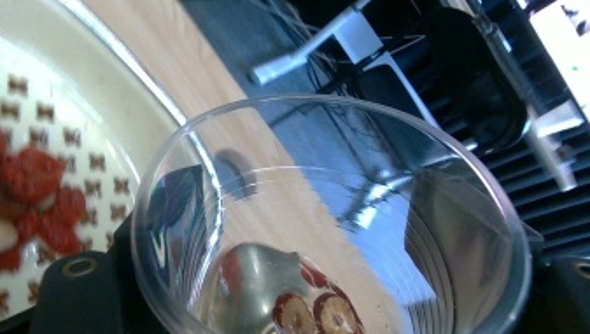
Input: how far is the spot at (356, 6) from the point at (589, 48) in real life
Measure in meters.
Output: roughly 0.838 meters
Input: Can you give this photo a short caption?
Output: Clear cup above a wooden table
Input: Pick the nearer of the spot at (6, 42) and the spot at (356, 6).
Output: the spot at (6, 42)
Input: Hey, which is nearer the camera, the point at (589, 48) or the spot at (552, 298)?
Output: the spot at (552, 298)
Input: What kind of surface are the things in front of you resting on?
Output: They are on a light wood-coloured tabletop.
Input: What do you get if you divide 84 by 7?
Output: Dividing 84 by 7 gives 12.
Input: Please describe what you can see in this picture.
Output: A clear plastic cup is held close to the camera over a light wooden table, with a patterned pale dish of red pieces on the left and a black chair on a blue-grey floor in the background.
